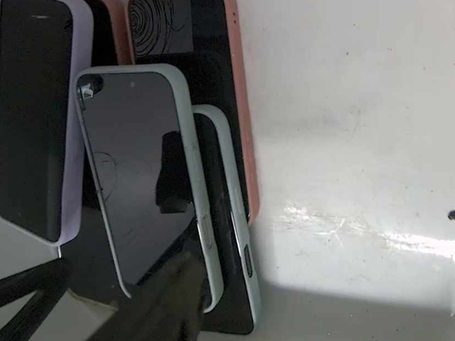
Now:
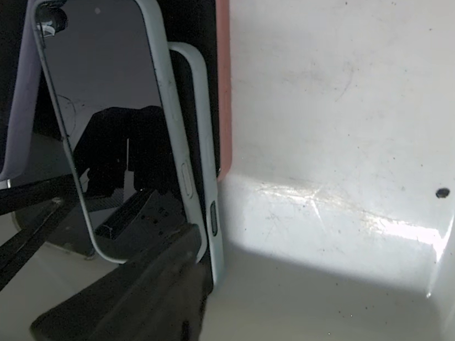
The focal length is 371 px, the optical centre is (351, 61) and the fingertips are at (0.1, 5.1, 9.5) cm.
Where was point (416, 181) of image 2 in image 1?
[428, 206]
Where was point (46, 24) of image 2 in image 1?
[85, 87]
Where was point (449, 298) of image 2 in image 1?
out of view
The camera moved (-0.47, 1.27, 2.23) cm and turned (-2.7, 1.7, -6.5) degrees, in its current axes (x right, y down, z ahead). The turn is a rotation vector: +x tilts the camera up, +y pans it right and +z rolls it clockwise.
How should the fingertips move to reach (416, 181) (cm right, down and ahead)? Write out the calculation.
Same point in image 1: (428, 206)
Lens distortion: small, but non-square pixels can throw off triangulation
Depth ≈ 19.8 cm
Right of the camera ≈ 3.5 cm
Down from the camera ≈ 6.0 cm
From the fingertips = (right, down, depth) − fingertips = (3.5, 6.0, 19.8) − (0.1, 5.1, 9.5) = (3.4, 0.9, 10.3) cm
Is that point where the fingertips would close? no
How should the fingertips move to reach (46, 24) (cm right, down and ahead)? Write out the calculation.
Same point in image 1: (85, 87)
Lens distortion: small, but non-square pixels can throw off triangulation
Depth ≈ 20.3 cm
Right of the camera = (x − centre x) × depth ÷ focal length = (46 − 351) × 20.3 ÷ 371 = -16.7 cm
Down from the camera = (y − centre y) × depth ÷ focal length = (24 − 61) × 20.3 ÷ 371 = -2.0 cm
From the fingertips = (right, down, depth) − fingertips = (-16.7, -2.0, 20.3) − (0.1, 5.1, 9.5) = (-16.8, -7.1, 10.8) cm
Is that point where the fingertips would close? no
